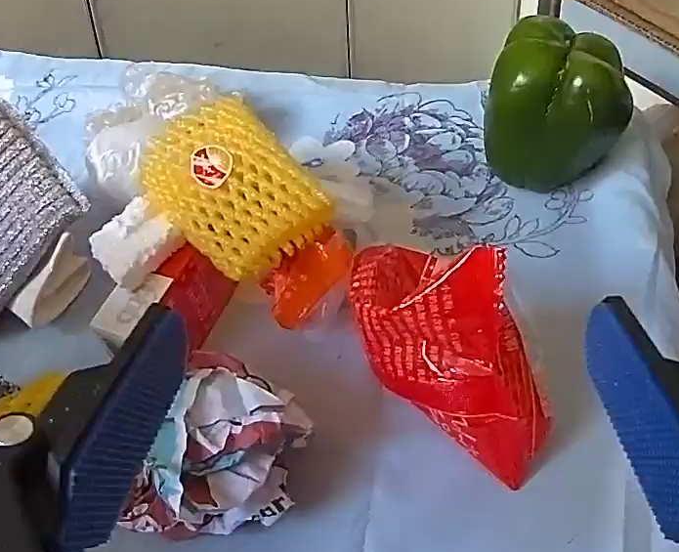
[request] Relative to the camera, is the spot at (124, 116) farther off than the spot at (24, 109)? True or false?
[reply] False
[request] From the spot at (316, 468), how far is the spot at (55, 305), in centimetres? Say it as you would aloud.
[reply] Fourteen centimetres
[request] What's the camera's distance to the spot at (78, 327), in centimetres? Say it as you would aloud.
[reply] Twenty-seven centimetres
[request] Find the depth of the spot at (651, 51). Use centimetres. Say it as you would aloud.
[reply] Thirty-nine centimetres
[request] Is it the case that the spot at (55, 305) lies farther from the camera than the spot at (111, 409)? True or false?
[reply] True
